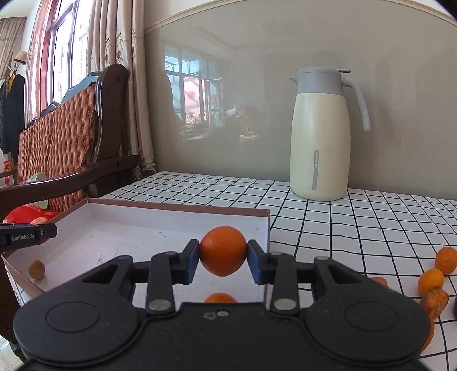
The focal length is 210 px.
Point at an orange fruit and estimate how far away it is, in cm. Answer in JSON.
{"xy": [222, 246], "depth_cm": 12.6}
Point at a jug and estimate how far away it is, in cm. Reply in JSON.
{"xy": [321, 130], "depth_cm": 36.1}
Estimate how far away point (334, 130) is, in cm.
35.5
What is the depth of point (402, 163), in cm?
39.6
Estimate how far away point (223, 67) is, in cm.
53.6
